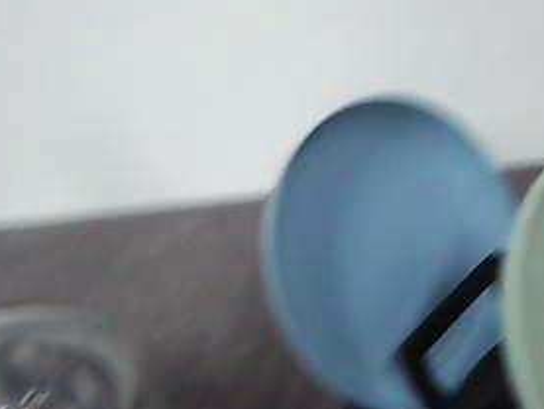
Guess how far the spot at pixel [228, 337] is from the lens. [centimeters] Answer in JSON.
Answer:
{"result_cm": 70.8}
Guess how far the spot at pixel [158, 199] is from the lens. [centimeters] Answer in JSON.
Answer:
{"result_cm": 94.7}
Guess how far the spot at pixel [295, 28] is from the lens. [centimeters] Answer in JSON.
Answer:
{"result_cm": 79.2}
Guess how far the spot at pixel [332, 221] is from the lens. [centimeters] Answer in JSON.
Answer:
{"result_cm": 54.3}
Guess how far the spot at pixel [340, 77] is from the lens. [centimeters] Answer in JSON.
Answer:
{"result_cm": 80.2}
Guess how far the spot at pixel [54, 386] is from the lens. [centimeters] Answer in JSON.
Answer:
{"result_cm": 54.8}
